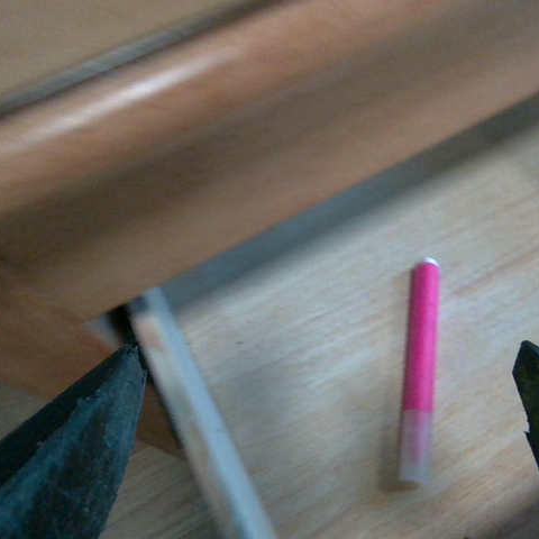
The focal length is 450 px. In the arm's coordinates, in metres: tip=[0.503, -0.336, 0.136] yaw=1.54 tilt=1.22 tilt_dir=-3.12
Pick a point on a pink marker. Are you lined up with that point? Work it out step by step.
Pink marker: pixel (418, 399)
Where the gripper would land, going straight down: (333, 519)
Offset right in the picture ≈ 0.049 m
Offset up in the picture ≈ 0.055 m
Picture right, in the arm's axes = (cos(yaw), sin(yaw)) = (cos(1.54), sin(1.54)) = (0.031, 1.000)
Picture up, in the arm's axes = (-sin(yaw), cos(yaw)) = (-1.000, 0.031)
Move = offset right × picture right + offset up × picture up = 0.049 × (0.031, 1.000) + 0.055 × (-1.000, 0.031) = (-0.053, 0.051) m
Target = tip + move = (0.503, -0.336) + (-0.053, 0.051) = (0.450, -0.285) m
Length of the move = √((-0.053)² + 0.051²) = 0.074 m
Lined up (within 0.02 m)? 0.074 ≥ 0.02, so no
